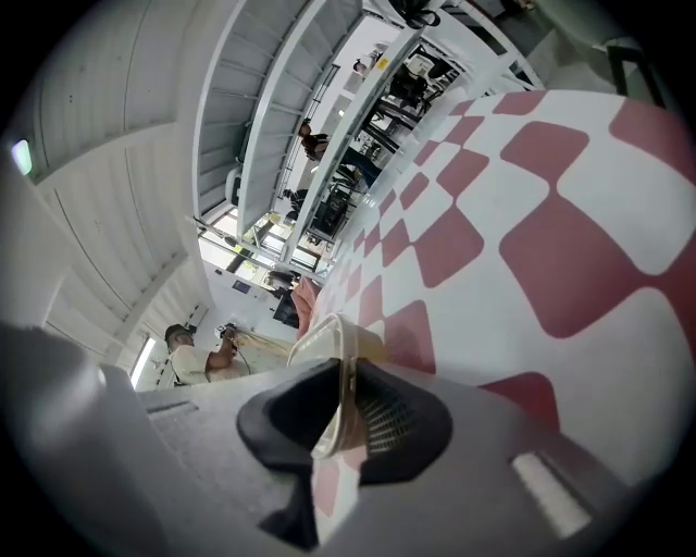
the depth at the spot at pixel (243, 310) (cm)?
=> 390 centimetres
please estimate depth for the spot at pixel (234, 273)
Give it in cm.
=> 466 centimetres
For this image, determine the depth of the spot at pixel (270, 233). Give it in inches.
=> 263 inches
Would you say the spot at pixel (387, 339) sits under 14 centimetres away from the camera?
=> No
